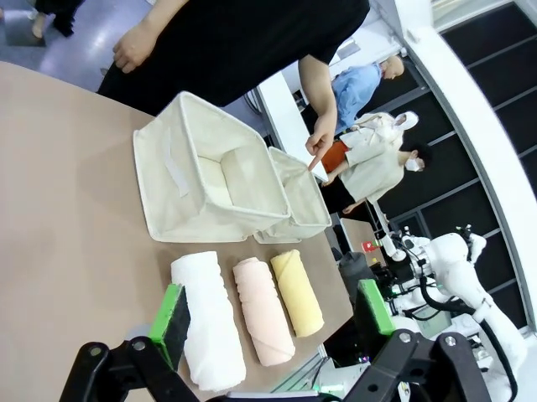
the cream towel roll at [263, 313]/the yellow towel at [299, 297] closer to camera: the cream towel roll
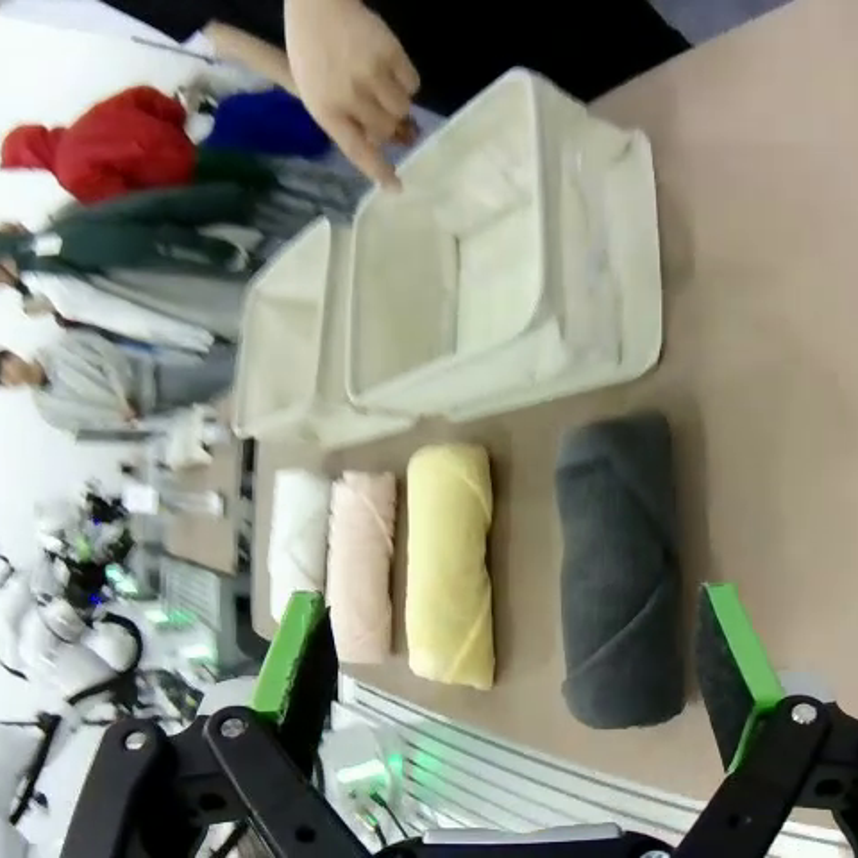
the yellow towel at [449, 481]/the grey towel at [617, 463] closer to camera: the grey towel
